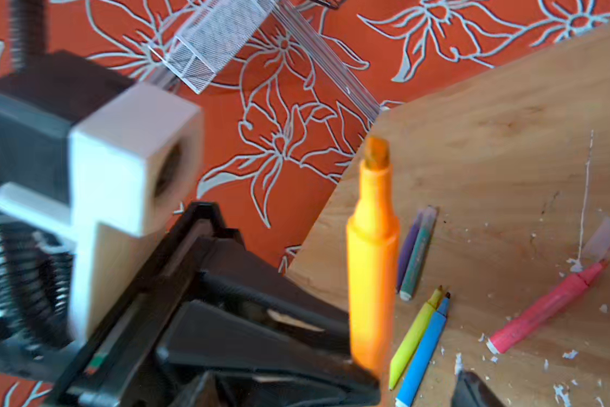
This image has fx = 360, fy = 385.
Input: To reach the pink pen near (577, 283), which vertical direction in the picture must the blue pen near (414, 376) travel? Answer in JSON.
Output: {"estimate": "up"}
Input: Straight-line from the fingertips, is the yellow pen near (414, 335) at most 25cm away? Answer in JSON.
Output: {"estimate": false}
Input: Right or left — which way should the gripper go to back away from the blue pen near (414, 376)? Answer in JSON.
Output: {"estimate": "left"}
Input: In which horizontal direction in the image should the gripper be moved to increase its clearance from the pink pen near (577, 283)? Answer in JSON.
Output: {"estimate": "left"}
